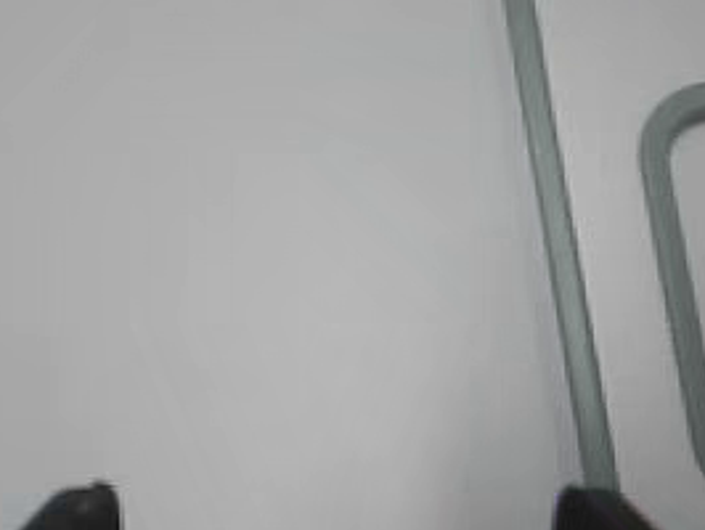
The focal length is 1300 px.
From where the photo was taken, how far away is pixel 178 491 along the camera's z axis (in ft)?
1.184

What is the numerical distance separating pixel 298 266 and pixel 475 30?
8.4 centimetres

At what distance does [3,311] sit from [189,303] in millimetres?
55

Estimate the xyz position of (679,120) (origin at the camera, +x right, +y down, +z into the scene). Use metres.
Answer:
(0.088, -0.039, 0.353)

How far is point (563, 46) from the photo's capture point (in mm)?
361

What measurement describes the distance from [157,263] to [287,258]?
0.124 feet

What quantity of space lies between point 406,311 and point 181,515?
3.31 inches

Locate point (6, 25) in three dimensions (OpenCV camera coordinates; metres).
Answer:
(-0.104, -0.072, 0.388)

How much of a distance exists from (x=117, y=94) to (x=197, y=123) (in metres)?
0.026

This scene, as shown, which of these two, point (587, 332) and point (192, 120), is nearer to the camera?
point (587, 332)

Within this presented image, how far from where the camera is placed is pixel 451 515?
1.152 feet

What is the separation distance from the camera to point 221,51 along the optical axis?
379 millimetres

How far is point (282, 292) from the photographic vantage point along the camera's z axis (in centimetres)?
36.6

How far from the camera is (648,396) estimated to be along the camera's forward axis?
1.131 feet

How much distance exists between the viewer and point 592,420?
346mm

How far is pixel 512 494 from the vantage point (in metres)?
0.350

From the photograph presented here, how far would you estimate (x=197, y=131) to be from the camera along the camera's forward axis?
37.6 cm

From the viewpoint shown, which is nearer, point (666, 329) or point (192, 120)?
point (666, 329)

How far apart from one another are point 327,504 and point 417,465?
27mm

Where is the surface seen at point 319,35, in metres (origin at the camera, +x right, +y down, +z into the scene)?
(-0.010, -0.067, 0.376)
